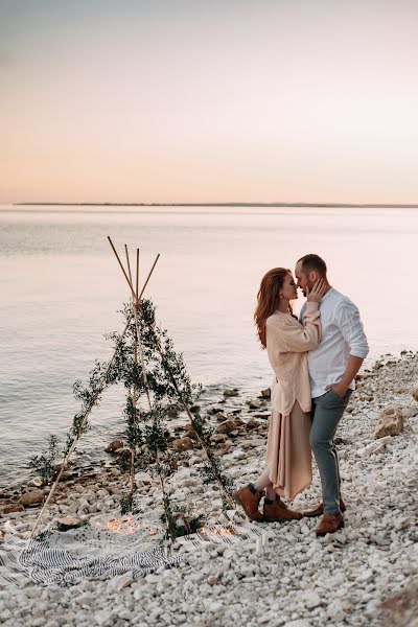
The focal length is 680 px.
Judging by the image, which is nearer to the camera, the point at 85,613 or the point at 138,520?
the point at 85,613

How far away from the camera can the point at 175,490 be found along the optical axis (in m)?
9.52

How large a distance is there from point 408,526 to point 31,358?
52.3 feet

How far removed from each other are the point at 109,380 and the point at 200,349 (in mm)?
14152

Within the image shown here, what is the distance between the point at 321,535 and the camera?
6441 millimetres

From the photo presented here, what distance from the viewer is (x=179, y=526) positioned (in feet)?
24.3

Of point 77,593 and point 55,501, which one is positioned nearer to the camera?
point 77,593

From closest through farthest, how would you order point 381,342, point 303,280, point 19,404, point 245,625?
1. point 245,625
2. point 303,280
3. point 19,404
4. point 381,342

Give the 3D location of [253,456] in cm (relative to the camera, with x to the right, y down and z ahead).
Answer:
(74, 239, 1141)

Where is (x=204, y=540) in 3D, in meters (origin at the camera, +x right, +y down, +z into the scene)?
(-0.05, 2.27, 6.81)

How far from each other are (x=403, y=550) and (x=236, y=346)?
1689cm

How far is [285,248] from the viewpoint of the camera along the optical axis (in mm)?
76688

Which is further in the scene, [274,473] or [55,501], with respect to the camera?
[55,501]

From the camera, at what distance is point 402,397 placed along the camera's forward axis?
43.8 feet

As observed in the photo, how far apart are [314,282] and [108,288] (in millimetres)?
34495

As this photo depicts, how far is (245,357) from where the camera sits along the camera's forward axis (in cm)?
2089

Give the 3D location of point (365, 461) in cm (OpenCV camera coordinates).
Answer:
(203, 192, 884)

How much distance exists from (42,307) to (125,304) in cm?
2397

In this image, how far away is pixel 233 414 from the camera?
1465cm

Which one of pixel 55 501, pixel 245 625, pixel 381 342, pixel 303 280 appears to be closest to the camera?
pixel 245 625

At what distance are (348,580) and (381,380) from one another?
10.8 meters

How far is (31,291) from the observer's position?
38250 mm

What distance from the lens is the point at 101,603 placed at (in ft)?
19.3
